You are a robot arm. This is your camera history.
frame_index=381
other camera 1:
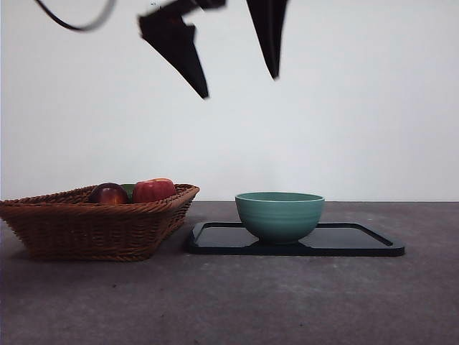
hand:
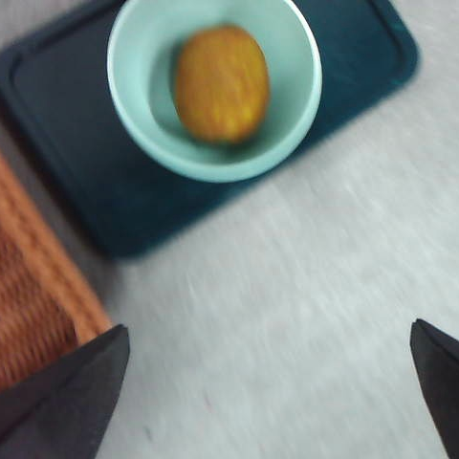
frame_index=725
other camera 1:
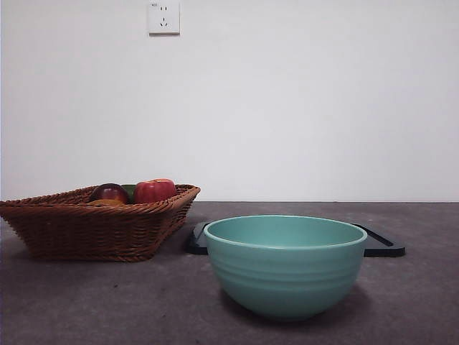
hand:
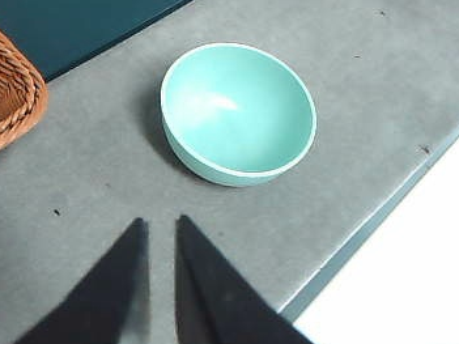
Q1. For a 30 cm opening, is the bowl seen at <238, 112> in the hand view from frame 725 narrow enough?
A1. Yep.

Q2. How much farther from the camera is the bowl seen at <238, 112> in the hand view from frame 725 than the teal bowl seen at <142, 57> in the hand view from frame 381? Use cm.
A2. 24 cm.

